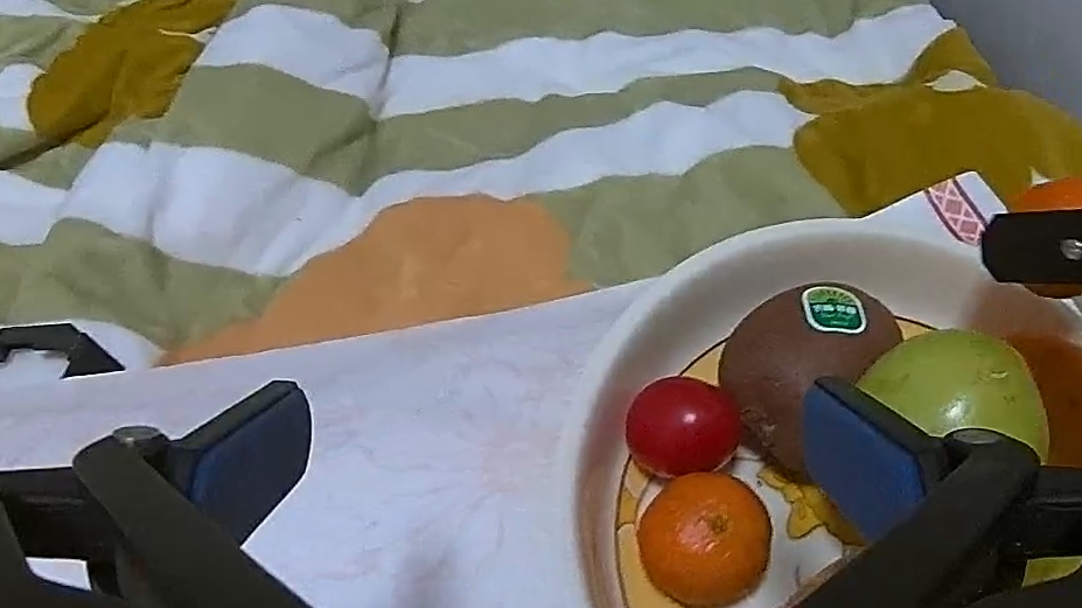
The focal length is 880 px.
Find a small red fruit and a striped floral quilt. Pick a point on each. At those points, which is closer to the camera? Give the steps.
Small red fruit: at (682, 424), depth ≈ 22.7 cm
Striped floral quilt: at (326, 36), depth ≈ 59.9 cm
Compare the depths: 22.7 < 59.9
Closer to the camera: small red fruit
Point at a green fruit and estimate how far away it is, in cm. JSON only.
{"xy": [968, 392], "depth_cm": 18.9}
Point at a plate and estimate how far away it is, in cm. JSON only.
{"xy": [653, 316], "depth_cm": 25.0}
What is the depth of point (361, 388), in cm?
27.4
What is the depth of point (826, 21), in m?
0.700
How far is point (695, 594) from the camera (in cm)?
20.8
